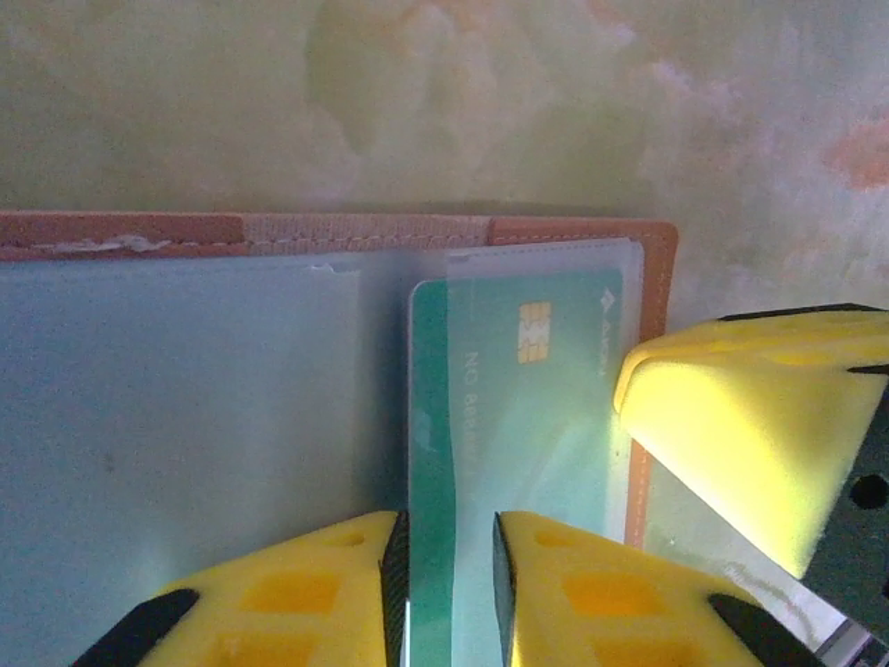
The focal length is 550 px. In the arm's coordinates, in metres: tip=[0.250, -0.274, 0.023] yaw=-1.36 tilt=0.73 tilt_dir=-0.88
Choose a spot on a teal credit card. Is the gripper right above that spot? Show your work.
Teal credit card: pixel (535, 377)
Where the gripper would land: (450, 503)
Error right in the image ~ 0.019 m
Error up in the image ~ 0.019 m
Image right, in the arm's axes = (cos(yaw), sin(yaw)) = (cos(-1.36), sin(-1.36)) = (0.209, -0.978)
Image up, in the arm's axes = (-sin(yaw), cos(yaw)) = (0.978, 0.209)
Move = error right * image right + error up * image up = 0.019 * (0.209, -0.978) + 0.019 * (0.978, 0.209) = (0.023, -0.015) m
New position = tip + move = (0.250, -0.274) + (0.023, -0.015) = (0.273, -0.289) m
Length of the move = sqrt(0.023**2 + (-0.015)**2) = 0.027 m
Lined up (within 0.02 m)? 0.027 >= 0.02, so no
